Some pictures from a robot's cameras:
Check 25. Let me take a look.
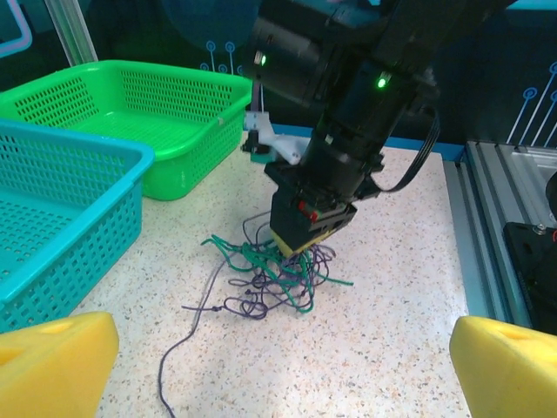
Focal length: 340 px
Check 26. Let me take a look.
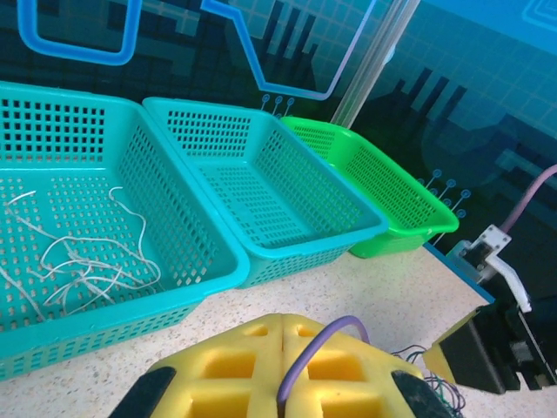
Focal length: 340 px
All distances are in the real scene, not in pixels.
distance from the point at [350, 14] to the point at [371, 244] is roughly eighteen inches
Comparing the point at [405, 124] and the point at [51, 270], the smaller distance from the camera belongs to the point at [51, 270].
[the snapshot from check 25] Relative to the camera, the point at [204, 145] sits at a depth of eighteen inches.
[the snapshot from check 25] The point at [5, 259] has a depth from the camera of fifteen inches.
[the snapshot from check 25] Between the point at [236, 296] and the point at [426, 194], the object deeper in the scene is the point at [426, 194].
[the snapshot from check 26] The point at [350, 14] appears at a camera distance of twenty-seven inches.
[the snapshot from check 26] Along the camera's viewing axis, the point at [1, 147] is sixteen inches out.
